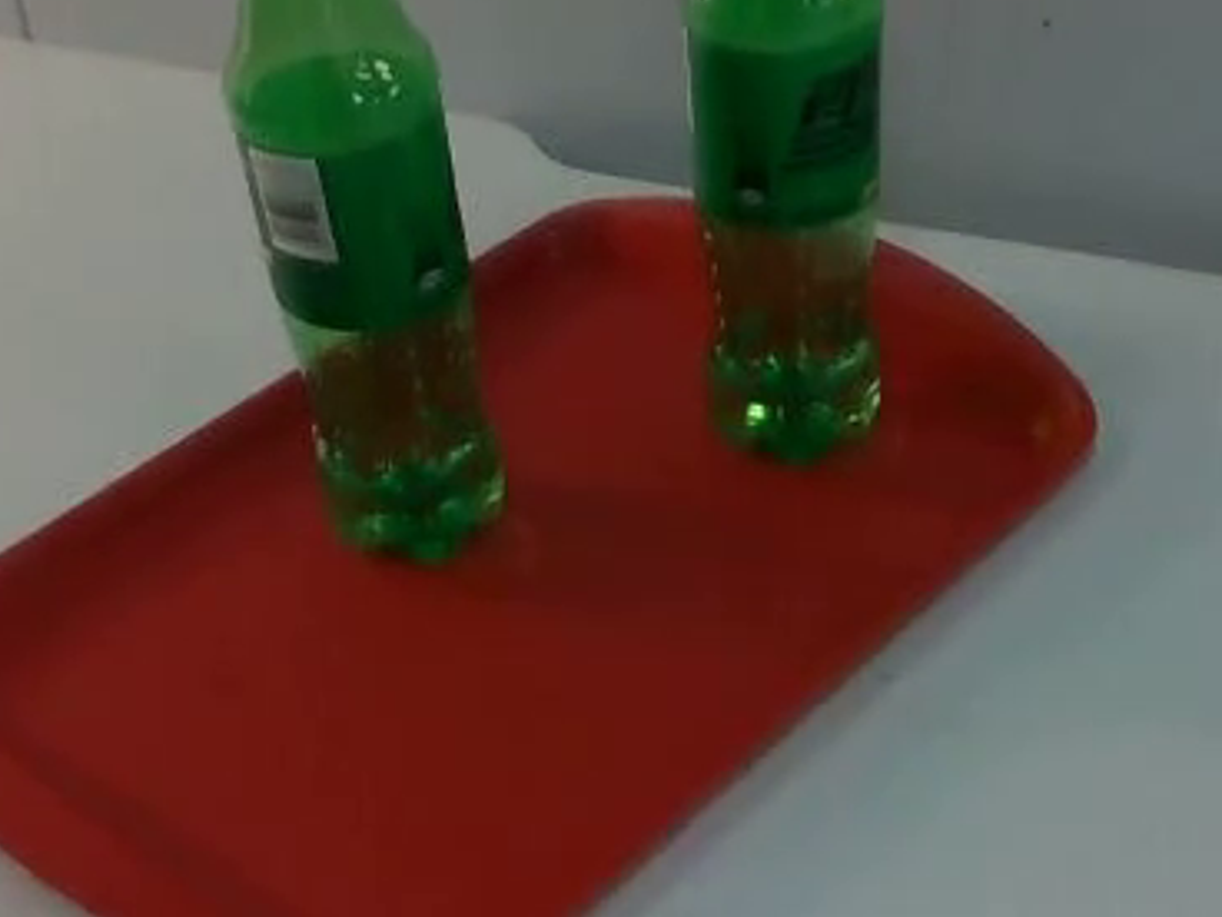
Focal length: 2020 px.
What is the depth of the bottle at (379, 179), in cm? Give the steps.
True span ~ 5.8 cm
Edge pixels: (254, 200), (450, 168)
Apparent span = sqrt((450 - 254)**2 + (200 - 168)**2) = 199 px
Distance from the camera = focal length * true span / apparent span = 2020 * 5.8 / 199 = 58.9 cm
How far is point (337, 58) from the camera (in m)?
0.563
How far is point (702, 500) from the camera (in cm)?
69.5
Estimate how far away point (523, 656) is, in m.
0.642
